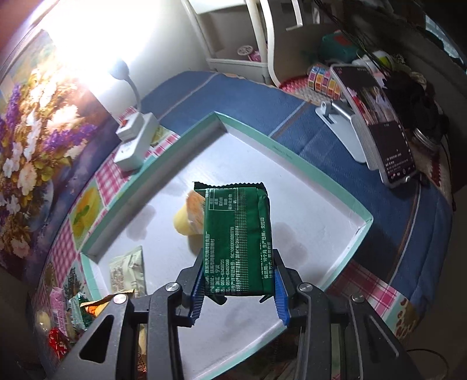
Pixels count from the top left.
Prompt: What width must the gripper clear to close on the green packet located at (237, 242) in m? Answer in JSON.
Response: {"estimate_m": 0.037}

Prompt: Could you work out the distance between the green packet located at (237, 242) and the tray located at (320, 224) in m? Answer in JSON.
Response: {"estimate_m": 0.104}

